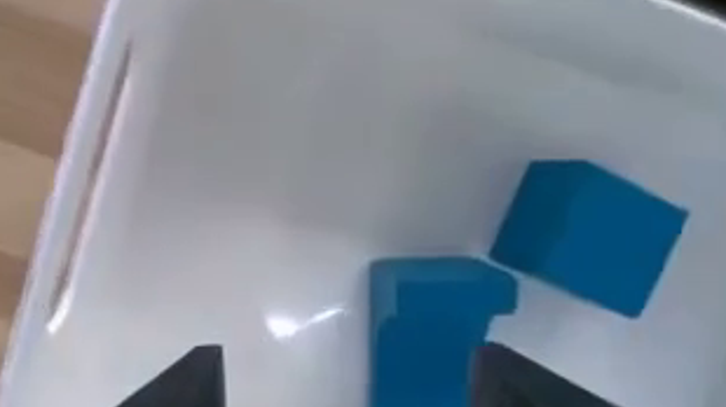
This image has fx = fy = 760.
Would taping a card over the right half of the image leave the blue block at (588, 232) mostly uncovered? no
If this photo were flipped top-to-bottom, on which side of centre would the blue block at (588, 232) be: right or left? right
